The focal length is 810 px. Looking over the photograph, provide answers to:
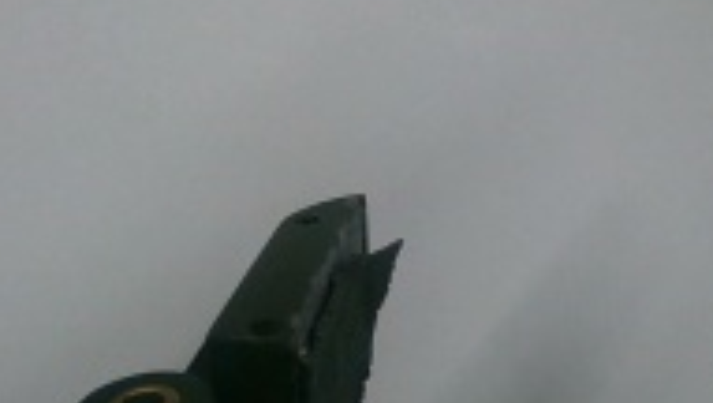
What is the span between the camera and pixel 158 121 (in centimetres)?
19.1

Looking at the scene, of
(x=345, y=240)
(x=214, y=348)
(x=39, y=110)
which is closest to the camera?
(x=214, y=348)

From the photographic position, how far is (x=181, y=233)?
0.176 m

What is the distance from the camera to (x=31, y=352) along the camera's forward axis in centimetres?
16.3

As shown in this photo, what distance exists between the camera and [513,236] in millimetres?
172

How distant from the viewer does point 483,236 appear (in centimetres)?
17.3

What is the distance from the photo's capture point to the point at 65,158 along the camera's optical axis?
0.187 metres

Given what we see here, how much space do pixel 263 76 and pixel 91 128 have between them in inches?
1.55

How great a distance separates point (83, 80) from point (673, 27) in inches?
5.73

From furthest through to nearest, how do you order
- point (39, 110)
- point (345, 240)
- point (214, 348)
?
1. point (39, 110)
2. point (345, 240)
3. point (214, 348)

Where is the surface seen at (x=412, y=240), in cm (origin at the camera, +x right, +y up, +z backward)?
(1.2, -0.8, -17.3)

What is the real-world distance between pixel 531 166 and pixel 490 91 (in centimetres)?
2.3

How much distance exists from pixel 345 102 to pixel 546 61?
0.168ft

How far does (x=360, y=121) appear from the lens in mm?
190

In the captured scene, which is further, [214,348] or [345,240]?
[345,240]

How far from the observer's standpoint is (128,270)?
0.172m

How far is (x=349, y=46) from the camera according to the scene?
0.202 meters

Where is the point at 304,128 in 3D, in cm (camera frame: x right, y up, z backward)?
(-1.1, 1.7, -18.9)

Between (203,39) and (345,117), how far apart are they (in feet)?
0.137

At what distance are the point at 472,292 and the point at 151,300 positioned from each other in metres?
0.064

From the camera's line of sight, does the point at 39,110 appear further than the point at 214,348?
Yes

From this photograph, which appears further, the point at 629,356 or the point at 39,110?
the point at 39,110

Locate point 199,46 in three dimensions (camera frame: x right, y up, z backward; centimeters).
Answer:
(-3.6, 3.7, -20.3)
